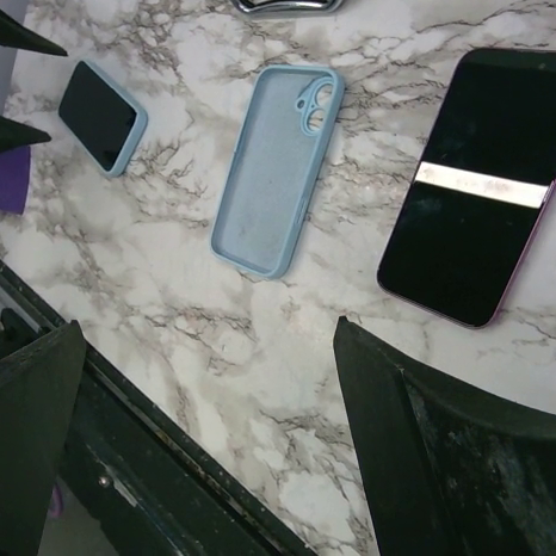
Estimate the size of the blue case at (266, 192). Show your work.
Physical size ≈ 15.3 cm
Edges: (243, 269), (306, 66)
Size in pixels = √((306 - 243)² + (269 - 66)²) = 213 px
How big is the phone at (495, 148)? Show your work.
Physical size ≈ 14.3 cm
Edges: (423, 306), (540, 52)
Size in pixels = √((540 - 423)² + (306 - 52)²) = 280 px
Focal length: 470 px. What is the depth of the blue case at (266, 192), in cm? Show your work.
Distance from the camera = focal length · physical size / size in pixels = 470 · 15.3 / 213 = 33.8 cm
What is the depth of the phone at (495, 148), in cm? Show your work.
Distance from the camera = focal length · physical size / size in pixels = 470 · 14.3 / 280 = 24.0 cm
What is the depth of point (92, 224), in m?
0.507
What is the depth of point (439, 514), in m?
0.077
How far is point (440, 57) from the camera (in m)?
0.277
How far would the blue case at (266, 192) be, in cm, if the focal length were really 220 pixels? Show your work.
Distance from the camera = focal length · physical size / size in pixels = 220 · 15.3 / 213 = 15.8 cm
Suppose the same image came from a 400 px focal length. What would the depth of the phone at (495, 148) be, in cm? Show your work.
Distance from the camera = focal length · physical size / size in pixels = 400 · 14.3 / 280 = 20.4 cm
